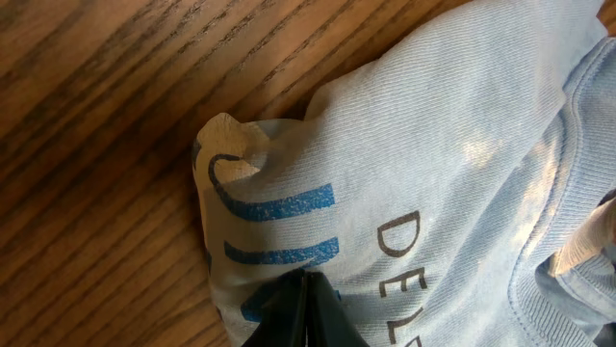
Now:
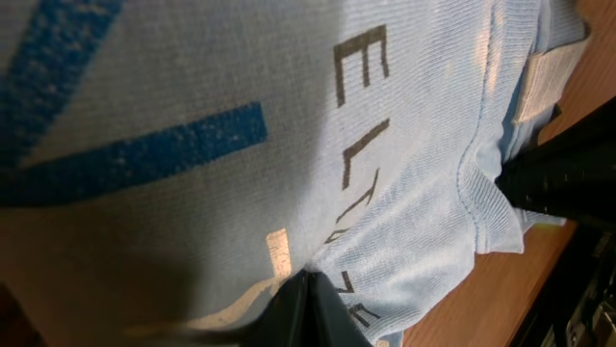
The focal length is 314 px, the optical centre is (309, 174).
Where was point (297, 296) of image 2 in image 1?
on the gripper
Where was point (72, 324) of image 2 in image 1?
out of view
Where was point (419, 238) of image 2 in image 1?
[488, 326]
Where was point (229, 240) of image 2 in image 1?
[375, 328]
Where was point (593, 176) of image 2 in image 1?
out of view
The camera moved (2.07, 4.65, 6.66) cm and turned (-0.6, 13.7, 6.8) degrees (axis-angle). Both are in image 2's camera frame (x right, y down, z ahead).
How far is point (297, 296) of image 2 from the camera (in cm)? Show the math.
In image 1: it moves with the camera, so can't triangulate
Depth ≈ 7.5 cm
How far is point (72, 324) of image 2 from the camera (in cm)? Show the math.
In image 1: out of view, so can't triangulate
Depth ≈ 6.3 cm
